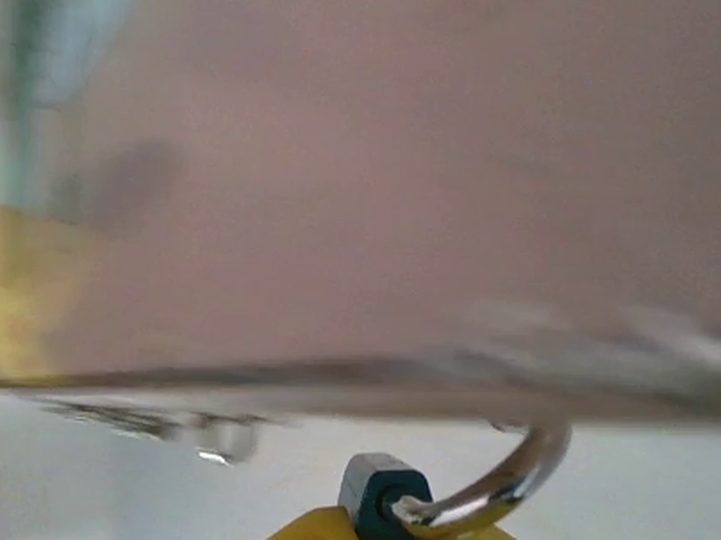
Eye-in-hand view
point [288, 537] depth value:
8.3 cm
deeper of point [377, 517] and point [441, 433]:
point [441, 433]
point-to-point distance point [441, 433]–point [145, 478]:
18.0 cm
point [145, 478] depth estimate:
28.9 cm
